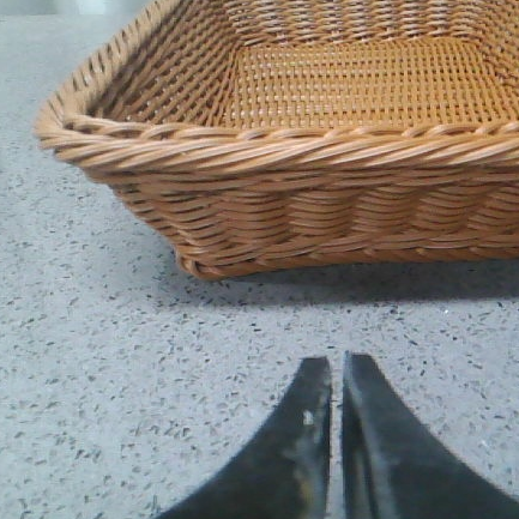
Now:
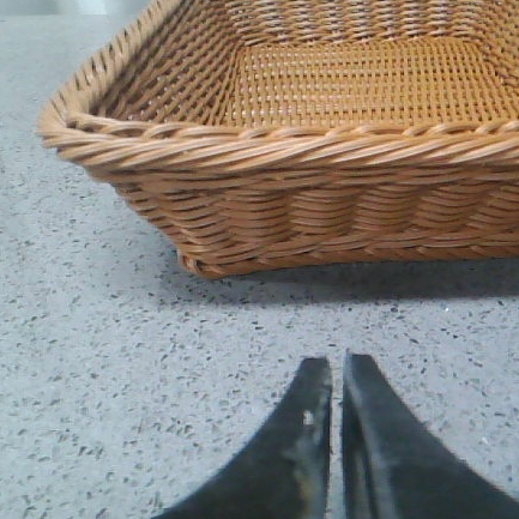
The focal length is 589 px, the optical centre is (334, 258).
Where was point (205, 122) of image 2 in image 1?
[204, 123]
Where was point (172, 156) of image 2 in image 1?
[169, 157]
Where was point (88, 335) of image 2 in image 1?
[85, 337]
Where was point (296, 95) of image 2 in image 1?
[295, 95]
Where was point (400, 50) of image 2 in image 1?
[400, 51]
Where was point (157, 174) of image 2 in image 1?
[155, 175]
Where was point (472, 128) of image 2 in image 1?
[472, 129]
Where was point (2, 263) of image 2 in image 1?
[0, 264]
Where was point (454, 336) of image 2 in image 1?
[454, 338]
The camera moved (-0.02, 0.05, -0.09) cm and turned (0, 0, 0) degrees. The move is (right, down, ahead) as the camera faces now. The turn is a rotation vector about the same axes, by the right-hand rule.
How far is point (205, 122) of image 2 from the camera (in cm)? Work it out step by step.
Same point in image 1: (204, 123)
Lens distortion: small
With the camera's turn undone = (204, 123) rotated by (0, 0, 0) degrees = (204, 123)
Disparity in x = 204 - 205 = -1 px, too small to triangulate
Estimated depth ≈ 30.6 cm
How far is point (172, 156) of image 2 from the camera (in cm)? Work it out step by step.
Same point in image 1: (169, 157)
Lens distortion: small
With the camera's turn undone = (169, 157) rotated by (0, 0, 0) degrees = (169, 157)
Disparity in x = 169 - 172 = -3 px, too small to triangulate
Estimated depth ≈ 16.0 cm
